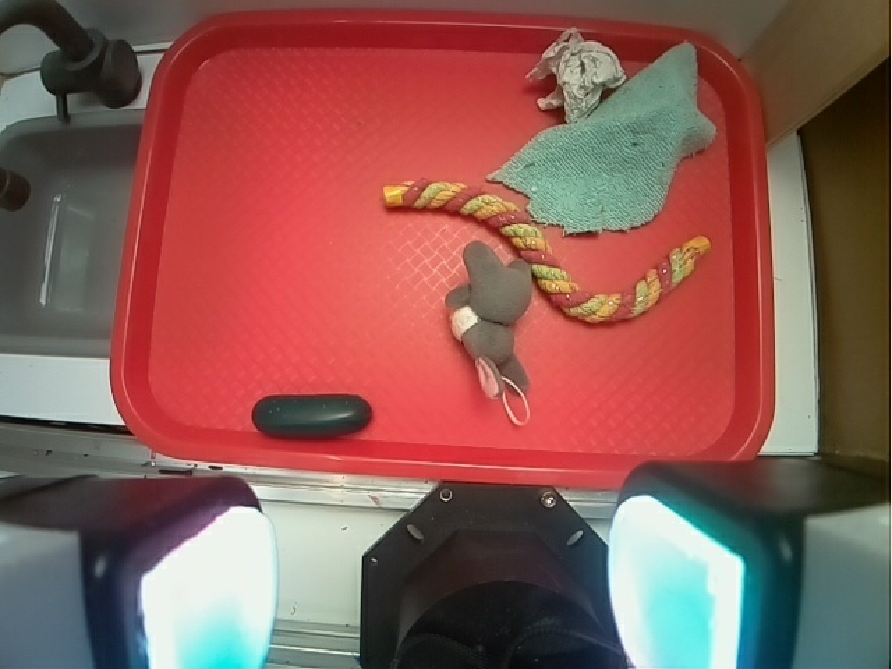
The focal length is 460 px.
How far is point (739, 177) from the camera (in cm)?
30.1
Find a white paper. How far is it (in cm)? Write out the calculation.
Location: (574, 68)
Edges: (541, 109), (604, 46)
Apparent span = sqrt((604 - 541)**2 + (109 - 46)**2) = 89 px
Physical span ~ 5.4 cm
Depth = focal length * physical span / apparent span = 460 * 5.4 / 89 = 27.9 cm
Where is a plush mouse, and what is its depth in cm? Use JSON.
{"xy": [492, 308], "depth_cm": 28.3}
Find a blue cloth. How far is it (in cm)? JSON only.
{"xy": [613, 167], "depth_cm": 29.6}
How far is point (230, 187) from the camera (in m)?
0.328
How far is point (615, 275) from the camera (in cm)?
30.7
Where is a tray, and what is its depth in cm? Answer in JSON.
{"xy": [278, 181], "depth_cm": 32.6}
